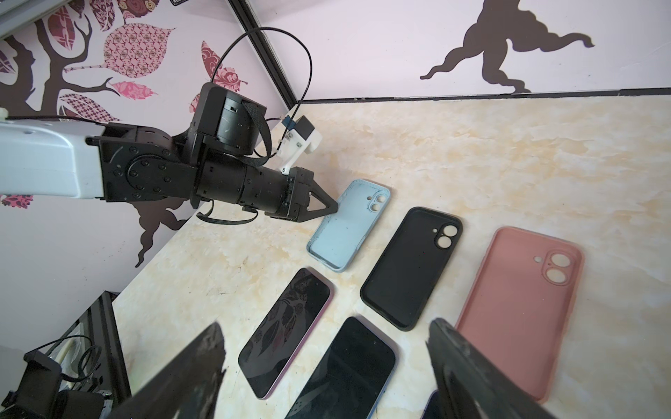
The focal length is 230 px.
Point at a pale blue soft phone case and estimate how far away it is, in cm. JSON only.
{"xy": [336, 240], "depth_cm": 37.8}
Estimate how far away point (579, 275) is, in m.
0.23
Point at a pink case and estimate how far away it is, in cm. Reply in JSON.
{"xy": [518, 307], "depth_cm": 23.1}
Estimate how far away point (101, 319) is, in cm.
51.3
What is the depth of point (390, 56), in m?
0.53
